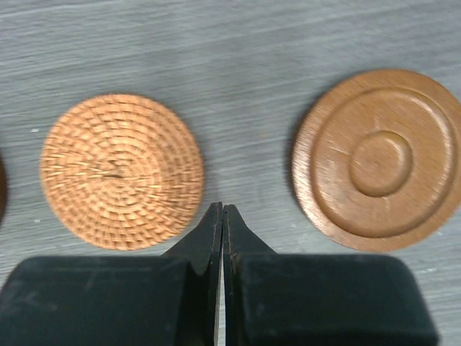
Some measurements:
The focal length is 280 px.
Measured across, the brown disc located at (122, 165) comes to 0.099 meters.
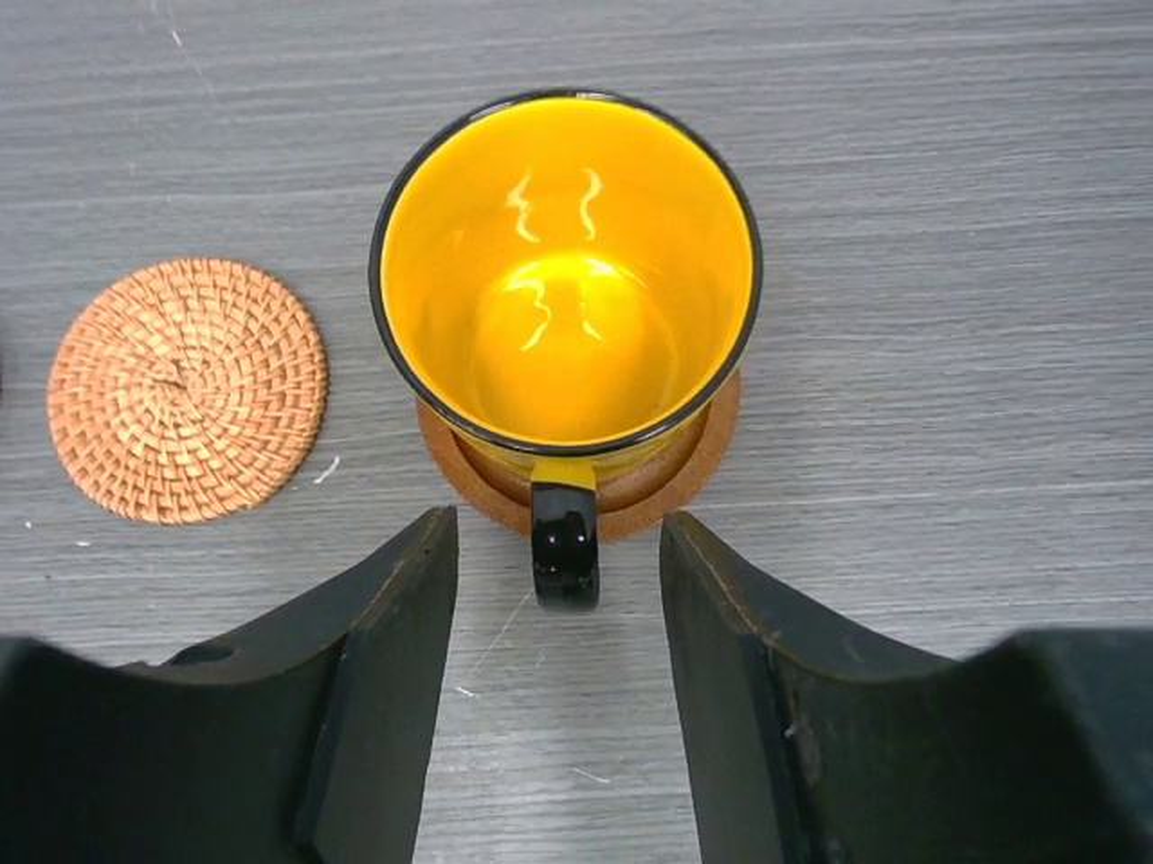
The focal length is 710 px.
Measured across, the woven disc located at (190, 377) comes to 0.099 meters.
